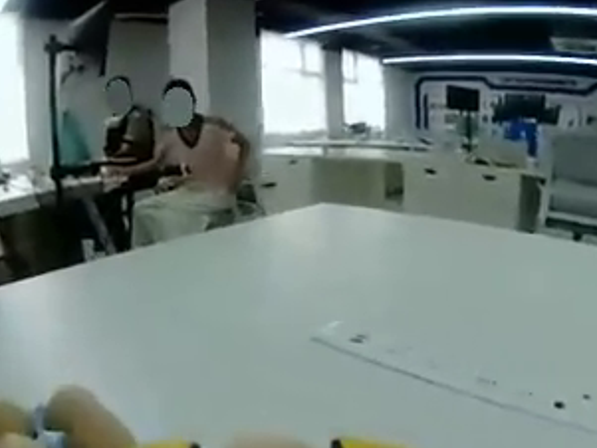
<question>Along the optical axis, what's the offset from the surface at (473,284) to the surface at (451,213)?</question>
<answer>Roughly 191 cm farther from the camera.</answer>
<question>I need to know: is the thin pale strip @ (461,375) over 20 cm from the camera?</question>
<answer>yes</answer>
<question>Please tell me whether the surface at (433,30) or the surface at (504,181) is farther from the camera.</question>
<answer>The surface at (433,30) sits farther back.</answer>
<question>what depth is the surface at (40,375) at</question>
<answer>Maybe 31 cm.</answer>
